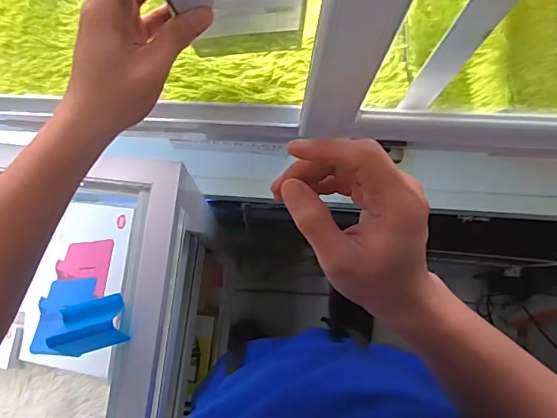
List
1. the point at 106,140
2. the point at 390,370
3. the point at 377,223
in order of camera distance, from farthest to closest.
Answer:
the point at 390,370
the point at 106,140
the point at 377,223

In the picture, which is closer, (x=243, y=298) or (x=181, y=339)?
(x=181, y=339)

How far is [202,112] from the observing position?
1.474 feet

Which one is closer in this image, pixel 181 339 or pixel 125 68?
pixel 125 68

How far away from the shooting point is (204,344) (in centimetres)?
102.9

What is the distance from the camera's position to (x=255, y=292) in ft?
4.771

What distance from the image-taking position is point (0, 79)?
454 millimetres

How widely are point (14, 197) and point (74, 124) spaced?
0.065 m

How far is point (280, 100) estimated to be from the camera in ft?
1.487

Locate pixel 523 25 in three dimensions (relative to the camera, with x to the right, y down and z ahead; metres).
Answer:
(0.214, -0.163, 0.474)

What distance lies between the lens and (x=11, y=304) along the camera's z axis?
0.346m

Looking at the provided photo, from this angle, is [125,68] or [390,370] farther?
[390,370]

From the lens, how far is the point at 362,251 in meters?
0.308

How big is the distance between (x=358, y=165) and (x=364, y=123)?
0.371 ft

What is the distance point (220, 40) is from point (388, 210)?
10.00 inches

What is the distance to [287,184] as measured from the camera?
1.001ft

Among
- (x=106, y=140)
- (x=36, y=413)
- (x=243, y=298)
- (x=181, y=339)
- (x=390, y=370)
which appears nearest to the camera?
(x=106, y=140)

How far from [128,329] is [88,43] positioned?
243mm

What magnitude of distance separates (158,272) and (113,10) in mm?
220

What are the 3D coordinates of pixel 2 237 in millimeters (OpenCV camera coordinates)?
(-195, 20, 313)

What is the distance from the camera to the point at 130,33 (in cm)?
32.4

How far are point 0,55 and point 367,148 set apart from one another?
1.288 feet

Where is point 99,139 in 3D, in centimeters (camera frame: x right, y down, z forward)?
(-13.0, -5.0, 33.3)
